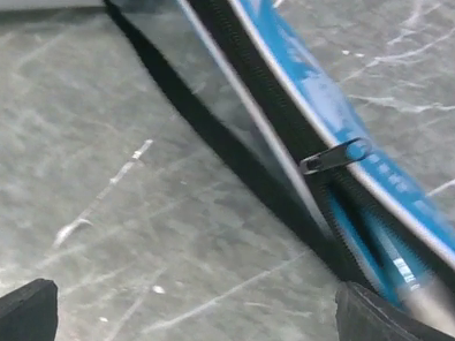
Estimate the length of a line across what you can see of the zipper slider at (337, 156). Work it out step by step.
Real span ≈ 3.1 cm
Endpoints: (300, 170), (369, 145)
Span in the image = sqrt((369 - 300)^2 + (170 - 145)^2) = 73 px
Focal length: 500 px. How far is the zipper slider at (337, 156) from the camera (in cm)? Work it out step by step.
Distance = focal length * real span / span in the image = 500 * 3.1 / 73 = 21.2 cm
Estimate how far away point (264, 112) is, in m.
0.208
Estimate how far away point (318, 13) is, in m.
0.389
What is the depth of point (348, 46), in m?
0.379
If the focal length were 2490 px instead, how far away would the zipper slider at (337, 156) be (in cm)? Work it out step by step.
Distance = focal length * real span / span in the image = 2490 * 3.1 / 73 = 105.7 cm
